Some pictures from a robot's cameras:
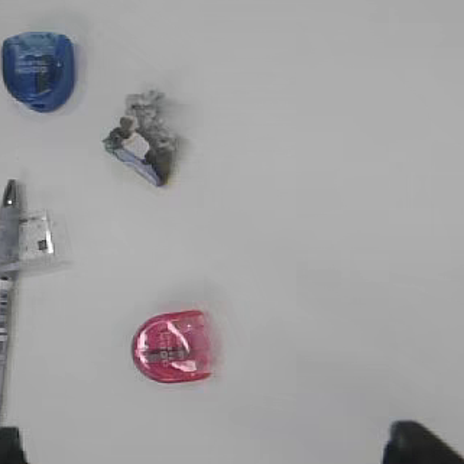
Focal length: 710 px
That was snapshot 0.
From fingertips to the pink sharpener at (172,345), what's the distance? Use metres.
0.245m.

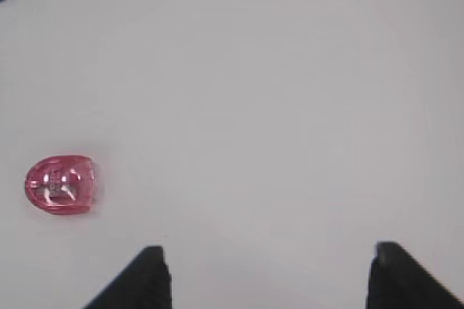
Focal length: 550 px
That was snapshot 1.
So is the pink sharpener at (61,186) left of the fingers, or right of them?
Left.

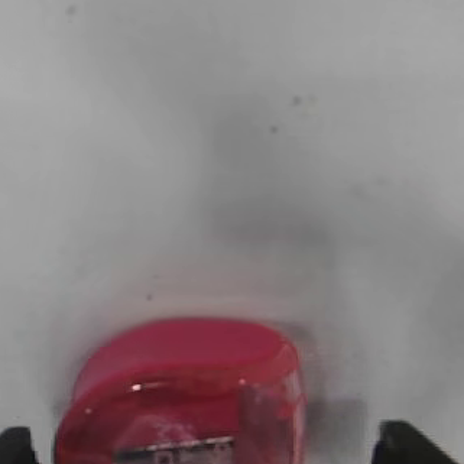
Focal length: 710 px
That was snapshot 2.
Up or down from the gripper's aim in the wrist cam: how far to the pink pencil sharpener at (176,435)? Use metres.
Up by 0.007m.

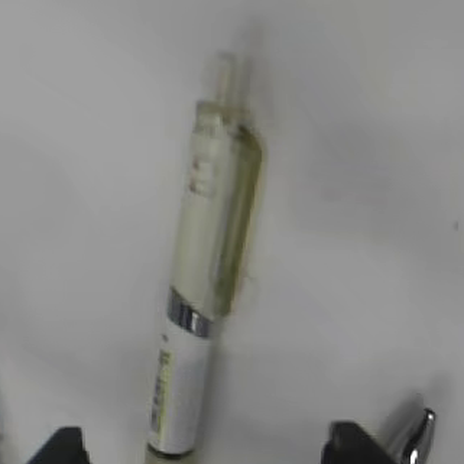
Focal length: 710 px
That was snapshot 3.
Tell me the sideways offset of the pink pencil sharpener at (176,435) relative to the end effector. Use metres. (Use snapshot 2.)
Left by 0.004m.

